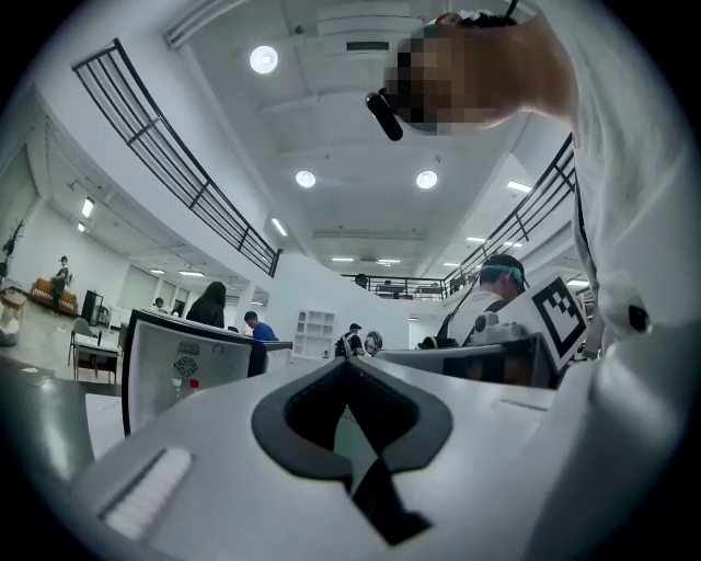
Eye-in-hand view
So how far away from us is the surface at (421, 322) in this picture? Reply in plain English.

The range from the camera to the surface at (421, 322) is 6.02 meters.

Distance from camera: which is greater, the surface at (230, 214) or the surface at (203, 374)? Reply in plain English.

Between the surface at (203, 374) and the surface at (230, 214), the one that lies farther from the camera is the surface at (230, 214).

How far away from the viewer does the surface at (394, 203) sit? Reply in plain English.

The estimated depth of the surface at (394, 203) from the camera is 5.38 meters.

